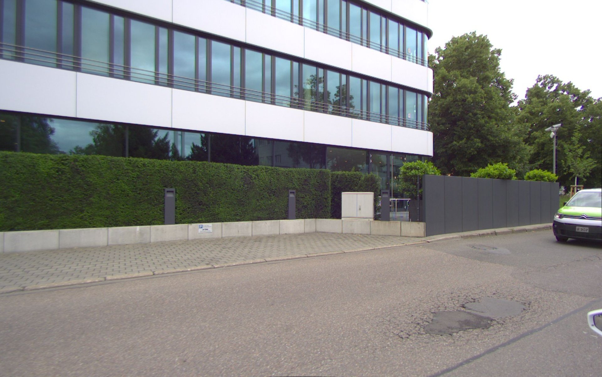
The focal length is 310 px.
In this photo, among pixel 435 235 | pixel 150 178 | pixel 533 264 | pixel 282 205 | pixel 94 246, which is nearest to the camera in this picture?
pixel 533 264

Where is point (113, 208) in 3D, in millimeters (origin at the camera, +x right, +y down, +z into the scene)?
(-4986, 438, 8083)

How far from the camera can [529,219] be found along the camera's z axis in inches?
540

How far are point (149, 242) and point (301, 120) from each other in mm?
7960

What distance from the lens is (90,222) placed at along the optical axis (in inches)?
313

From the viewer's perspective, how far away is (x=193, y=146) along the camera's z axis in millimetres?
31044

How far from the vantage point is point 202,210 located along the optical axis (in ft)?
30.5

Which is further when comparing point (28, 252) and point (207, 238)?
point (207, 238)

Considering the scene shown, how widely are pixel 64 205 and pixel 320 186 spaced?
7.51 meters

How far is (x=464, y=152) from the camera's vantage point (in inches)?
1028

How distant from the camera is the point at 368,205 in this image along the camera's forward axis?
1068 centimetres

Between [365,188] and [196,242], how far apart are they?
600 cm

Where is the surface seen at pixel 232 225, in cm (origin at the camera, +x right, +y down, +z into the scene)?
(-224, 104, 970)

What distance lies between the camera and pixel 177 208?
8.99 metres

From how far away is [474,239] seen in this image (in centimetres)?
933

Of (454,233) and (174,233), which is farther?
(454,233)

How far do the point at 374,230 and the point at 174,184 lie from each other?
6.49 m

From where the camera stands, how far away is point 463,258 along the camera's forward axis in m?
7.06

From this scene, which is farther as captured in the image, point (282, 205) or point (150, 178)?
point (282, 205)

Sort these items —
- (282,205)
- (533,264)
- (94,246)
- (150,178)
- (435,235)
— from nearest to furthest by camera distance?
(533,264) → (94,246) → (150,178) → (435,235) → (282,205)

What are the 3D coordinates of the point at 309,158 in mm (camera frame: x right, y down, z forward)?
(778, -3788, 37249)

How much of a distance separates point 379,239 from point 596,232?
6.88m

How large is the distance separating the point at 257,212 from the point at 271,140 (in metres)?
3.80
